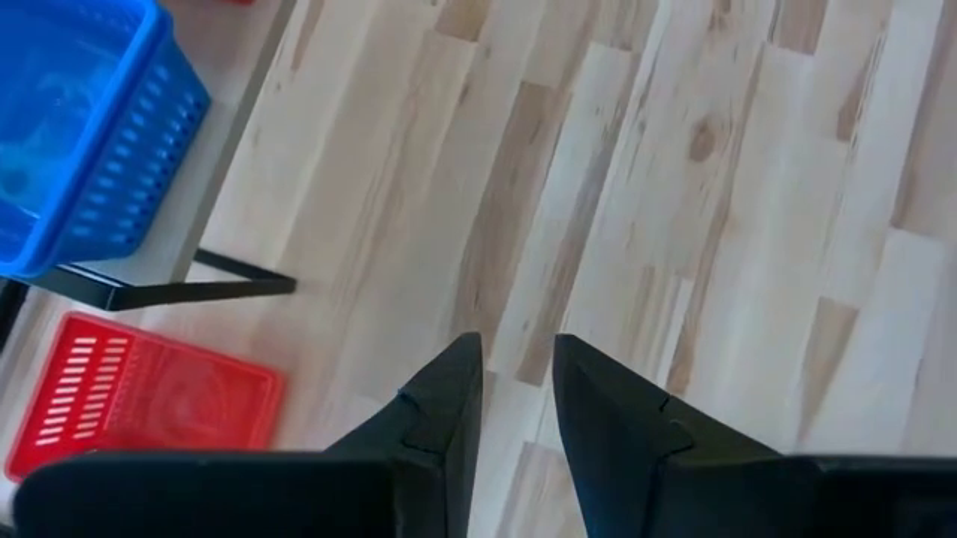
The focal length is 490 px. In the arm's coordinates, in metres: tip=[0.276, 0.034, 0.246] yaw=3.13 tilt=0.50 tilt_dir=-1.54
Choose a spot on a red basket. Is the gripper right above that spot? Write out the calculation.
Red basket: at (135, 404)
Spot straight below the gripper: (505, 349)
Offset right in the image: about -0.281 m
Offset up in the image: about -0.042 m
Image right, in the arm's axes = (cos(yaw), sin(yaw)) = (cos(3.13), sin(3.13)) = (-1.000, 0.012)
Image up, in the arm's axes = (-sin(yaw), cos(yaw)) = (-0.012, -1.000)
Move = offset right * image right + offset up * image up = -0.281 * (-1.000, 0.012) + (-0.042) * (-0.012, -1.000) = (0.282, 0.039) m
Goal = tip + move = (0.276, 0.034) + (0.282, 0.039) = (0.558, 0.073) m
Length of the move = sqrt(0.282^2 + 0.039^2) = 0.285 m
Lined up (within 0.02 m)? 0.285 >= 0.02, so no
